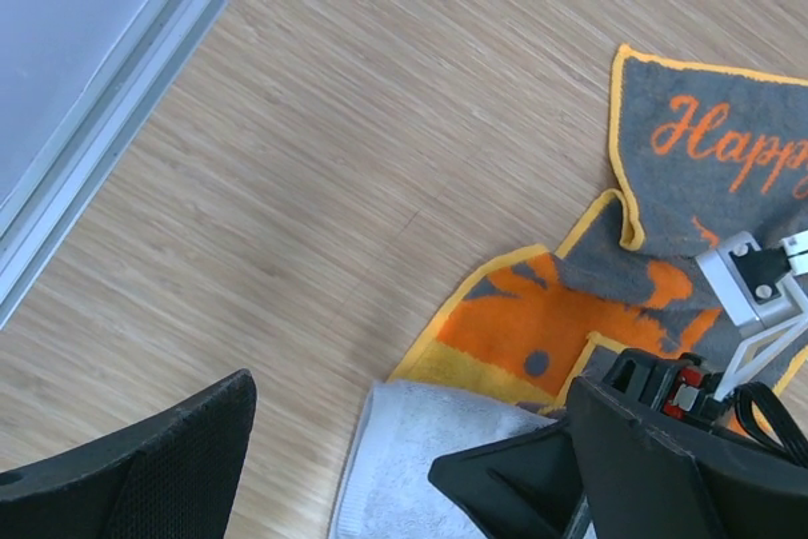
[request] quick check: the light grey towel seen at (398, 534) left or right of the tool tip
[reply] Going by the photo, left.
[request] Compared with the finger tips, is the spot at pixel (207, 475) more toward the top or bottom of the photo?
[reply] The spot at pixel (207, 475) is closer to the bottom edge than the finger tips.
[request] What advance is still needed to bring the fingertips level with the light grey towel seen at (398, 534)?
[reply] Roughly 0.033 m ahead of the tips.
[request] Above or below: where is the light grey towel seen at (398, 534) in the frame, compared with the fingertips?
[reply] In the frame, the light grey towel seen at (398, 534) is below the fingertips.
